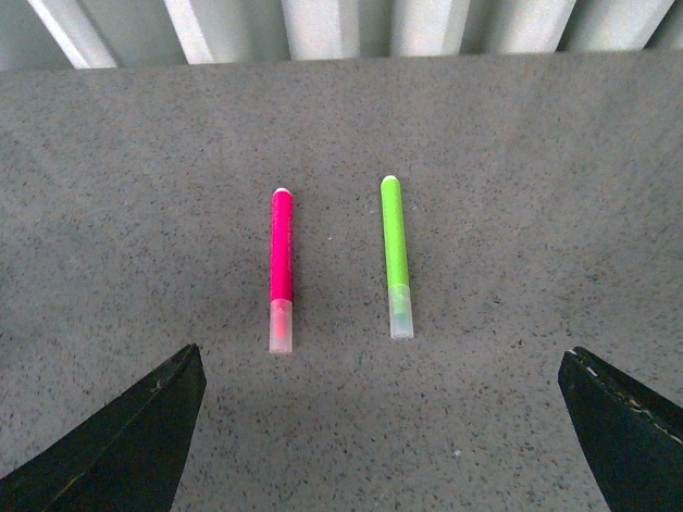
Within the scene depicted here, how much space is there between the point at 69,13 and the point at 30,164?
144 millimetres

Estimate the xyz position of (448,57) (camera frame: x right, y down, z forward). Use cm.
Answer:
(10.8, -20.1, 43.9)

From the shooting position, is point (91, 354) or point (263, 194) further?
point (263, 194)

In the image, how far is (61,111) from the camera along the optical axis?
1.396 ft

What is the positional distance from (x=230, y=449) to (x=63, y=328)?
155mm

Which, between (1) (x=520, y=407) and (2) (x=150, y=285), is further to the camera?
(2) (x=150, y=285)

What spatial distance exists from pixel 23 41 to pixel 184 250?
335 millimetres

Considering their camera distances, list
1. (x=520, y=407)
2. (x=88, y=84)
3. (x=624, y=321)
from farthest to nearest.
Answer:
(x=88, y=84) → (x=624, y=321) → (x=520, y=407)

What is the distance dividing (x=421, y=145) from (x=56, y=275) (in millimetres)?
317

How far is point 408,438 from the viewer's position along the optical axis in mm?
264

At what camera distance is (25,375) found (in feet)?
0.97

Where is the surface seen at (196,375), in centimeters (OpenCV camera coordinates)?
(-3.3, 2.7, 9.7)

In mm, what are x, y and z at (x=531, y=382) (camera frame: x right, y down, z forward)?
(123, 82, 278)

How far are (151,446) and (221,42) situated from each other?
0.44m

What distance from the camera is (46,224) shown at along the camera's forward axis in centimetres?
35.9

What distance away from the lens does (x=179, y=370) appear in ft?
0.29

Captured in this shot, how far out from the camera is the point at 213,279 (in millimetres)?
324

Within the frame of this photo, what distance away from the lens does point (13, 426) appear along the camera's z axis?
0.28 meters

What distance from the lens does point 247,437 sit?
10.59 inches

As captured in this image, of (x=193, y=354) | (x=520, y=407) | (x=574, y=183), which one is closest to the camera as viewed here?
(x=193, y=354)

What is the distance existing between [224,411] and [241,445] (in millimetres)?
25

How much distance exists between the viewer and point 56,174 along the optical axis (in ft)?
1.26
